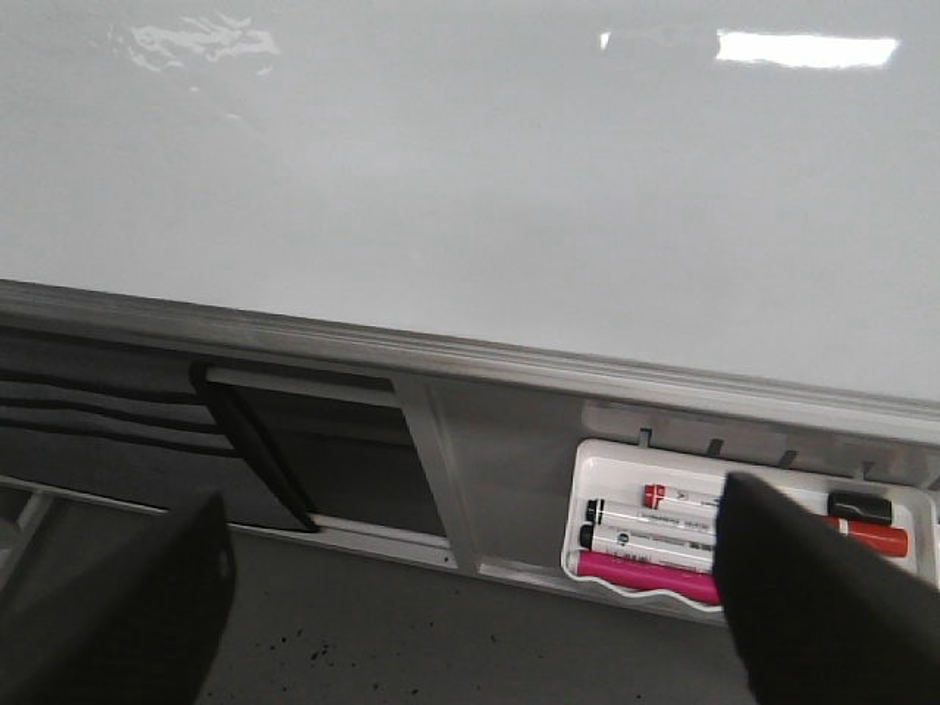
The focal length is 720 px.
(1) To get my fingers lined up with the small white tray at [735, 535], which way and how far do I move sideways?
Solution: right by 38 millimetres
